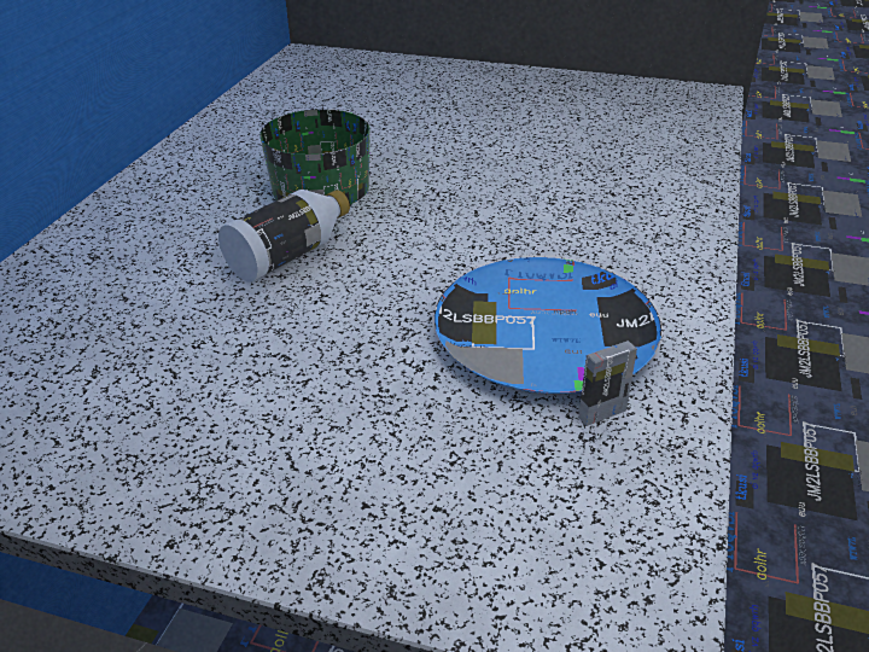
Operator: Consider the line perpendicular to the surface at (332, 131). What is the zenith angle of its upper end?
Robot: roughly 86°
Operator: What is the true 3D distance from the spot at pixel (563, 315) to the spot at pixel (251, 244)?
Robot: roughly 323 mm
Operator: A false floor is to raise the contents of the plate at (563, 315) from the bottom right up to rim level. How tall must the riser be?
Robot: roughly 14 mm
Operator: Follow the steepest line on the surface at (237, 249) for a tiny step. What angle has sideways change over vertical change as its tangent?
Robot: roughly 0°
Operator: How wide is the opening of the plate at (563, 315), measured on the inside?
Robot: roughly 215 mm
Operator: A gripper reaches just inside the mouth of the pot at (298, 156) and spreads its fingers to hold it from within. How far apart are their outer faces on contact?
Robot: roughly 131 mm
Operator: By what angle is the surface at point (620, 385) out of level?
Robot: roughly 90°
